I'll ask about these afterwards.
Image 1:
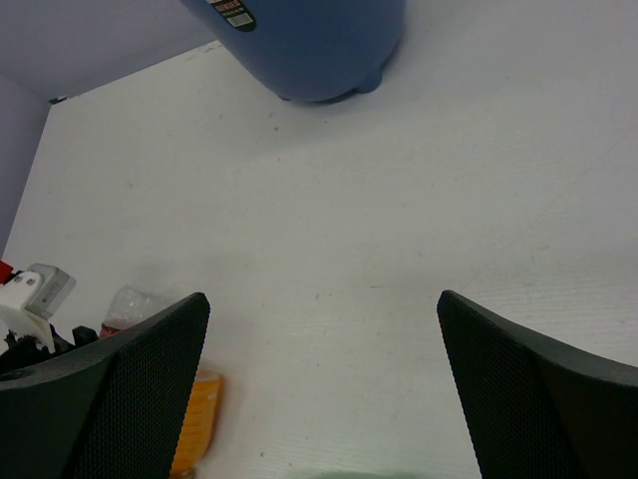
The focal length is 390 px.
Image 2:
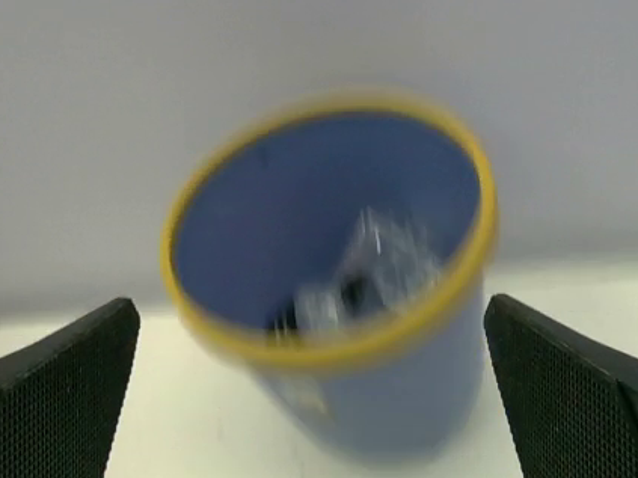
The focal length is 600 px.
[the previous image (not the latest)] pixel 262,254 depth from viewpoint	449 mm
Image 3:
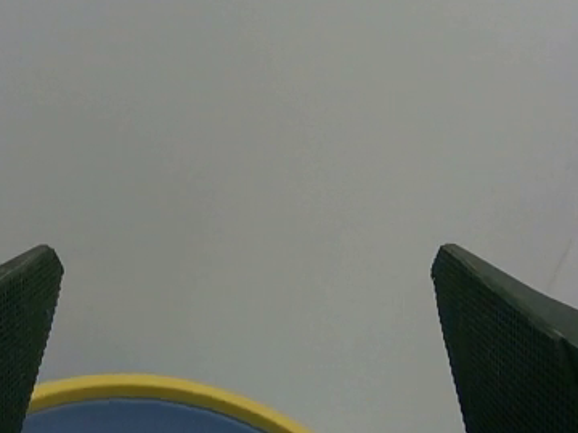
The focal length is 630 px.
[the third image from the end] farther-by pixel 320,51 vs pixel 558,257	57 mm
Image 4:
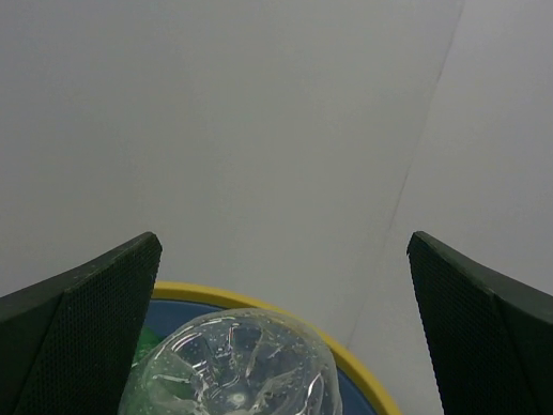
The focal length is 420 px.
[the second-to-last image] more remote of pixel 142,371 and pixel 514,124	pixel 514,124
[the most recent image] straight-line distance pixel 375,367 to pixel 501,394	665 mm
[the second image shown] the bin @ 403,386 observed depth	426 mm
